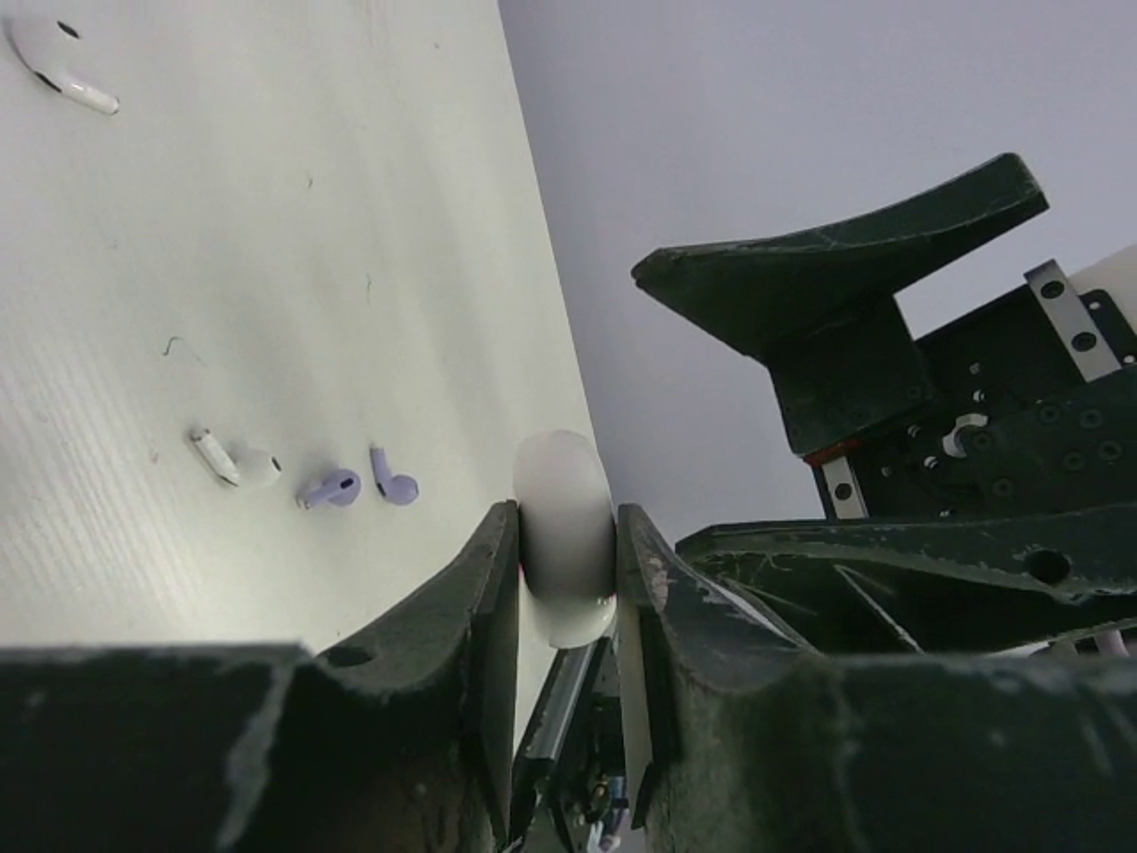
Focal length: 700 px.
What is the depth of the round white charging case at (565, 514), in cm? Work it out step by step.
Actual span ≈ 4.7 cm
Edge pixels: (556, 430), (579, 645)
Apparent span = √((579 − 556)² + (645 − 430)²) = 216 px
Distance from the camera = focal length × actual span / apparent span = 700 × 4.7 / 216 = 15.2 cm
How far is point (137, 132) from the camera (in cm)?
23.1
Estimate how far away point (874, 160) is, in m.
0.668
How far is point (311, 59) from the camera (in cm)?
33.5
